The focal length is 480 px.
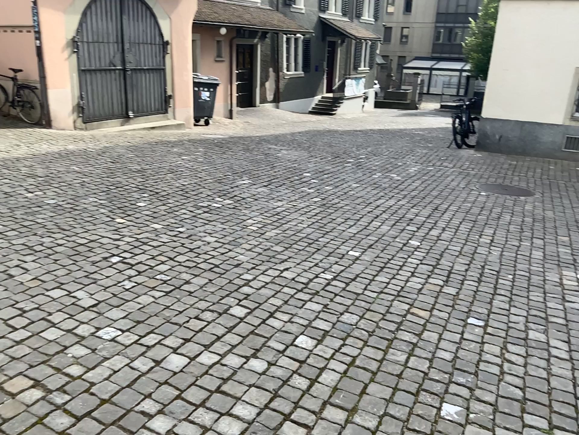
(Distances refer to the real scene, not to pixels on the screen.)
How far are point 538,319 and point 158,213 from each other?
3.25m

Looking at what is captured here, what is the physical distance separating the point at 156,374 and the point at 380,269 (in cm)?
197

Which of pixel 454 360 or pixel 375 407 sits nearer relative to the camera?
pixel 375 407

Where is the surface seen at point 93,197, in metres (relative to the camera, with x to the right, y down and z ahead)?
(-1.97, -0.21, 4.95)

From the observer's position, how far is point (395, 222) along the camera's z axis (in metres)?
4.89

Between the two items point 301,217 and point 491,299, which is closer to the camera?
point 491,299

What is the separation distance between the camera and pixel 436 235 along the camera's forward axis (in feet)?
15.0

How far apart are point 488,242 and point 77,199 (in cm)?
401

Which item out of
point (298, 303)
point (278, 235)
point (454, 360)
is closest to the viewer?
point (454, 360)

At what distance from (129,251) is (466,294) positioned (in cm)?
243

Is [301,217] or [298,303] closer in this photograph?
[298,303]

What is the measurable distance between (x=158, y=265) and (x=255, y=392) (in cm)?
151

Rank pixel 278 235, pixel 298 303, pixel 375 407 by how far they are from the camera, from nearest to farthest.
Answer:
pixel 375 407, pixel 298 303, pixel 278 235

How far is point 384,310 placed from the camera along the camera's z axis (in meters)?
2.99

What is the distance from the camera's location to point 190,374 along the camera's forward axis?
2227 millimetres

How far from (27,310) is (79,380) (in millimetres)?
766

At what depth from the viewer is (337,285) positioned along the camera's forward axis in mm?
3295

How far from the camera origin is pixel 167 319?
8.74 ft

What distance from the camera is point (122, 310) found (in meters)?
2.72

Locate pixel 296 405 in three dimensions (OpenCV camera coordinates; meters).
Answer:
(0.05, 0.81, 2.08)

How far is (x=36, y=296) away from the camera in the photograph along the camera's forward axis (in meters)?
2.80

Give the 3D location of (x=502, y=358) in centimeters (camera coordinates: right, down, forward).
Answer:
(116, 75, 257)

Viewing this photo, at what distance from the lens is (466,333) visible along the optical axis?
9.16ft
